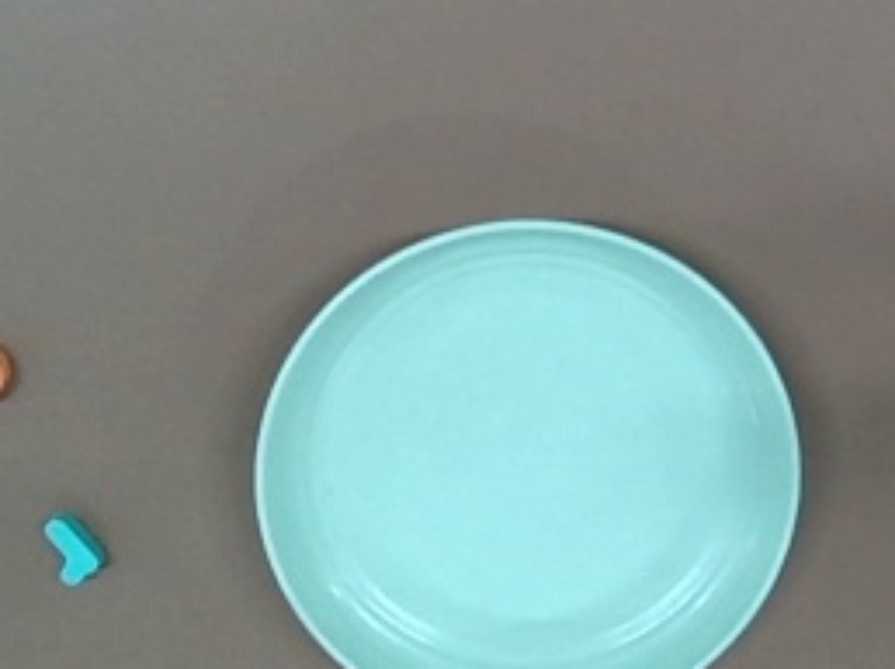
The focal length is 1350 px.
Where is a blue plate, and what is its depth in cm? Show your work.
Position in the image: (529, 466)
Edges: (258, 476), (799, 476)
Apparent size = 799 − 258 = 541 px
Actual size ≈ 19.7 cm
Distance = focal length × actual size / apparent size = 1350 × 19.7 / 541 = 49.2 cm
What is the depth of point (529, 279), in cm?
49.2
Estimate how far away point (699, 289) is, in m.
0.48
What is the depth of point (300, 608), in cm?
49.0
